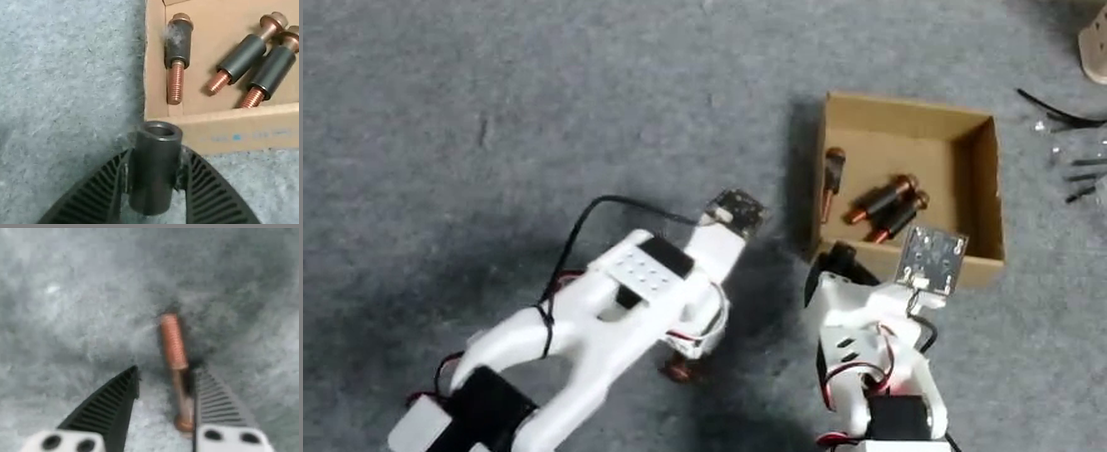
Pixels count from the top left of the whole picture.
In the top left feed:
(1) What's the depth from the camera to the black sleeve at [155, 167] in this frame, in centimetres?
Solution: I'd say 11.5 centimetres.
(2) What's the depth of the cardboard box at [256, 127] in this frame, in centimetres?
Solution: I'd say 13.8 centimetres.
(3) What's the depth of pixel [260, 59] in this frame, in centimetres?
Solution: I'd say 19.1 centimetres.
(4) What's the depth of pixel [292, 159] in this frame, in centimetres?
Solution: I'd say 15.9 centimetres.
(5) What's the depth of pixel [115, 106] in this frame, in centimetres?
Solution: I'd say 21.3 centimetres.
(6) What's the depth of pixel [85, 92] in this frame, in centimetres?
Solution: I'd say 22.8 centimetres.
